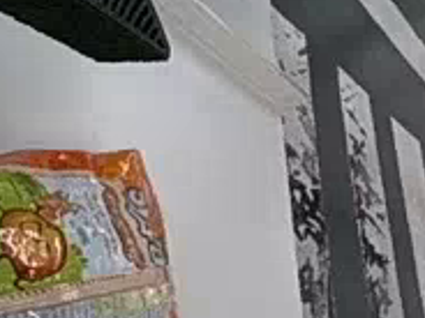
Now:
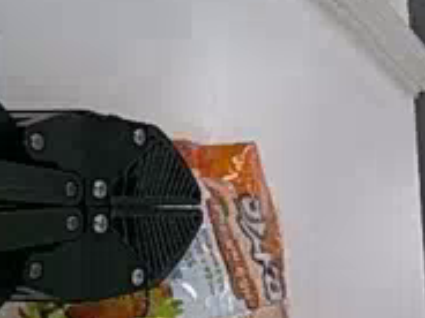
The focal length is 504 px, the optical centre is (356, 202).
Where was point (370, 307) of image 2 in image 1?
[244, 298]
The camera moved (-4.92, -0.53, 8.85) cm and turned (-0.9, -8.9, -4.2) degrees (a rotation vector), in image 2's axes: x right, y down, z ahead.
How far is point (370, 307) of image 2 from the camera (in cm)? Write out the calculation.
Same point in image 1: (244, 298)
Lens distortion: small
Without the rotation = (244, 298) rotated by (0.9, 8.9, 4.2) degrees = (318, 282)
Disparity in x = 318 − 370 = -52 px
Pixels from centre = 318 − 356 = -38 px
Depth = (focal length × move right − pixels from centre × move ahead) / disparity = (504 × (-4.92) − (-38) × 8.85) / (-52) = (-2479.68 − (-336.3)) / (-52) = -2143.38 / (-52) = 41.2 cm
